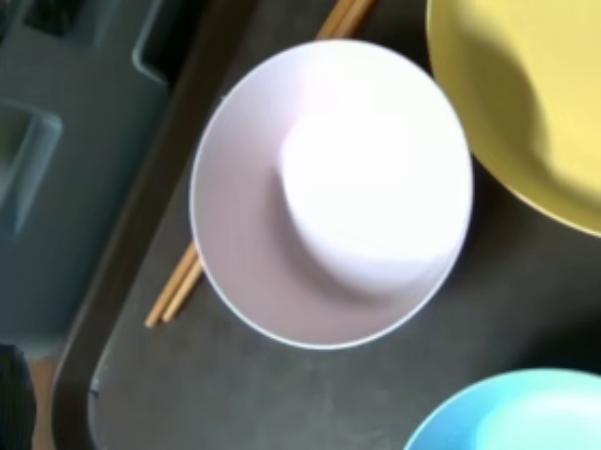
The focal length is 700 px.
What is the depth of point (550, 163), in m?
0.28
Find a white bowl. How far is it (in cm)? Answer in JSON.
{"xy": [331, 176], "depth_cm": 31.8}
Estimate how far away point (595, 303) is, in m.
0.27
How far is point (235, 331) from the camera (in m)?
0.33
